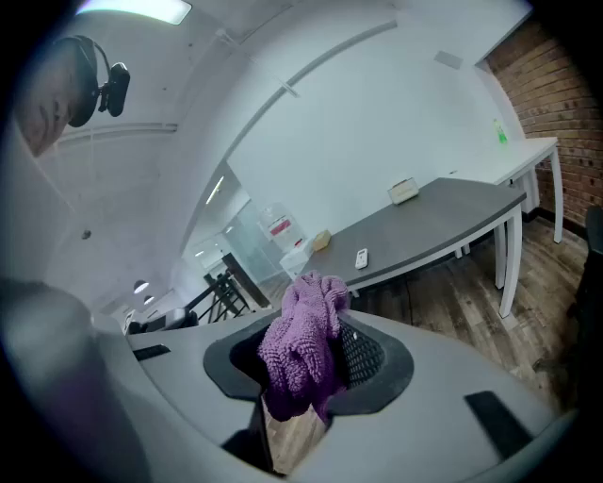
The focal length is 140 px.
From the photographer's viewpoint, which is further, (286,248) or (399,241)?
(286,248)

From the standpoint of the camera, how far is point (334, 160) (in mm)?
1069

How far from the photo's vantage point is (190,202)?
6.007 ft

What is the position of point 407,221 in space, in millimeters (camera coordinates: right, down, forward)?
(506, -90, 636)

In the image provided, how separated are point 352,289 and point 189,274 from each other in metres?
4.776

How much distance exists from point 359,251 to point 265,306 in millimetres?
2258

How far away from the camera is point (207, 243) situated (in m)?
3.987

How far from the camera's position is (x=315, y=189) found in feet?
3.993

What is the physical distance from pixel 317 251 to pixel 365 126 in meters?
1.071

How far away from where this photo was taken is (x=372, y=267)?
20.22 inches

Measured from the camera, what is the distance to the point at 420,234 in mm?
477

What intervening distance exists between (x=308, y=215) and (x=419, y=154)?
42.36 inches

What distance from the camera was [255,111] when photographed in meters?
1.036

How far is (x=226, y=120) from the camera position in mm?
1149

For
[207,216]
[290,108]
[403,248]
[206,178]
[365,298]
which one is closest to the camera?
[403,248]

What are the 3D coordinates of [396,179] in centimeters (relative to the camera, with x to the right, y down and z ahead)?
(68.6, -46.2, 95.8)

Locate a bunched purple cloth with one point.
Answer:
(304, 344)

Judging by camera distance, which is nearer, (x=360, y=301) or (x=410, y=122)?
(x=410, y=122)
